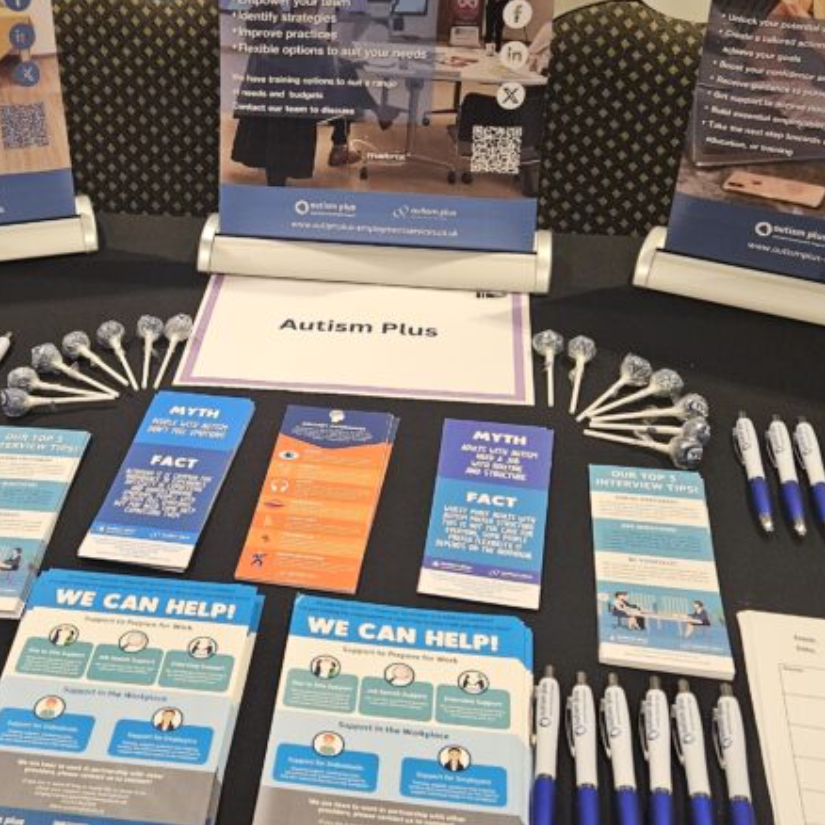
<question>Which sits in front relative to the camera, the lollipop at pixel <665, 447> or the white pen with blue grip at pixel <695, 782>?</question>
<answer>white pen with blue grip</answer>
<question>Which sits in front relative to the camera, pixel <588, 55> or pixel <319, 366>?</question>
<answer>pixel <319, 366></answer>
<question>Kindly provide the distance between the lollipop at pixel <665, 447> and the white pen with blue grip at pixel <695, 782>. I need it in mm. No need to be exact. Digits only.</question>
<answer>311</answer>
